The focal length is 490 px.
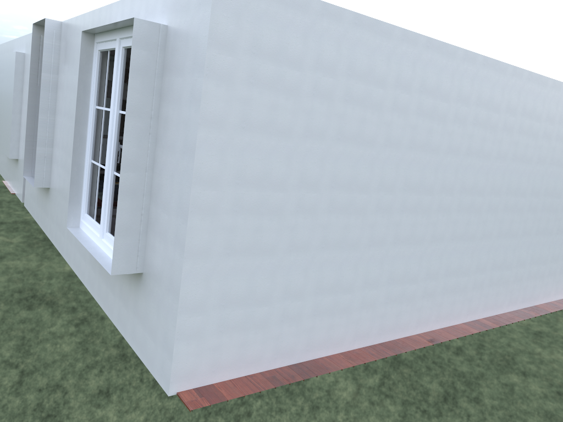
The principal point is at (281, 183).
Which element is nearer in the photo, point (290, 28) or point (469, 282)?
point (290, 28)

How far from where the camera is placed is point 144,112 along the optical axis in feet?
12.4

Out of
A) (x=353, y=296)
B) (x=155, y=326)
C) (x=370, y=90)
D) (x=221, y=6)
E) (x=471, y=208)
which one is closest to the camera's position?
(x=221, y=6)

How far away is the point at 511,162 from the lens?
5717 mm

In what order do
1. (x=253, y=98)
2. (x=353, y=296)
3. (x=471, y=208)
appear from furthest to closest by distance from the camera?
(x=471, y=208) > (x=353, y=296) > (x=253, y=98)

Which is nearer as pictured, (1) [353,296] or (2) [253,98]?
(2) [253,98]

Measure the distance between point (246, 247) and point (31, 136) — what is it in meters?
5.42

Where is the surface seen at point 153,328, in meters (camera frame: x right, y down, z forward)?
(-1.00, 1.13, 3.79)

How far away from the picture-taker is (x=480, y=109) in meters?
5.16

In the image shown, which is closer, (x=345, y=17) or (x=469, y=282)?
(x=345, y=17)

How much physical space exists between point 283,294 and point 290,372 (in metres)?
0.68

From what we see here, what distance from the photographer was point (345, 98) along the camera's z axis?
401 cm

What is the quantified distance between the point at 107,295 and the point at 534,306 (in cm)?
558

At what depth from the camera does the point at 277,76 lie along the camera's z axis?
359cm

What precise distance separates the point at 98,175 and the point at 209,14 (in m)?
2.28

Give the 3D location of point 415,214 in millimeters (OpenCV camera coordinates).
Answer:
(1336, 306, 4837)

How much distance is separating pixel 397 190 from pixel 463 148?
3.44 ft

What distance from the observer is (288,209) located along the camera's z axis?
3873mm

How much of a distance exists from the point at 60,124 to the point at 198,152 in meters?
4.05

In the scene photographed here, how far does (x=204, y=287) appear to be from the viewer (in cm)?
355

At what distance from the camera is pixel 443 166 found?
16.3ft

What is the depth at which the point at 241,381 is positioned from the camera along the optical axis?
384 centimetres

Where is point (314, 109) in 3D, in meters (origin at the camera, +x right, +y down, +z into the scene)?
(0.26, -0.59, 3.84)
